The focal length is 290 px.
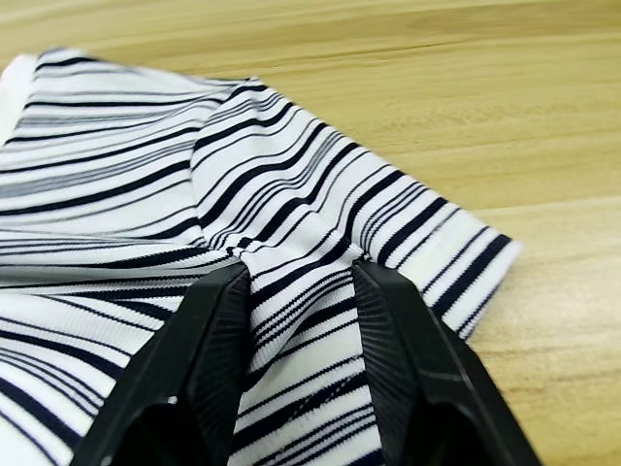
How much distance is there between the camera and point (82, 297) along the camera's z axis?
0.315 feet

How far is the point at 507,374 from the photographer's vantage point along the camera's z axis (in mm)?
89

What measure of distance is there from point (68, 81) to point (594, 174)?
24.9 cm

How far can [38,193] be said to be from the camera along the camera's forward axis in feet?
0.411

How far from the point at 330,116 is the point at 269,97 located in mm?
31

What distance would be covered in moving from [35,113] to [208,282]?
15.5 centimetres

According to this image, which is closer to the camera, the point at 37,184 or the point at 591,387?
the point at 591,387

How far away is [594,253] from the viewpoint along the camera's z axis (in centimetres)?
10.2

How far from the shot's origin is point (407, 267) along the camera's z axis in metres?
0.097

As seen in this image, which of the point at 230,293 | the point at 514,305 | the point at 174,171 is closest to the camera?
the point at 230,293

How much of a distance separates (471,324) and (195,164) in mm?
118

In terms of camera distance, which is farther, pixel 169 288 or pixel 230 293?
pixel 169 288

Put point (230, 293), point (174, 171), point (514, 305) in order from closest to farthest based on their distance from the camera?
1. point (230, 293)
2. point (514, 305)
3. point (174, 171)

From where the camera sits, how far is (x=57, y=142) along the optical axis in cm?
13.8

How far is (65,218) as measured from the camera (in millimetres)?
115

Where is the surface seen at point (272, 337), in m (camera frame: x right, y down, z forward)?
(-0.011, 0.026, 0.088)

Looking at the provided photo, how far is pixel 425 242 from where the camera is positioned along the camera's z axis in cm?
10.0

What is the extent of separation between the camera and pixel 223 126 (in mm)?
131

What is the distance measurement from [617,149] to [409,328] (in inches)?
5.37

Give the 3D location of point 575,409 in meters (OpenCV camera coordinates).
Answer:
(0.077, 0.046, 0.084)

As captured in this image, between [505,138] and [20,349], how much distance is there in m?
0.191

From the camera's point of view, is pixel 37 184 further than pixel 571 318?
Yes

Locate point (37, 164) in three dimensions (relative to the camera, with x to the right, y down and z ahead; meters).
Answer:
(-0.124, -0.039, 0.133)
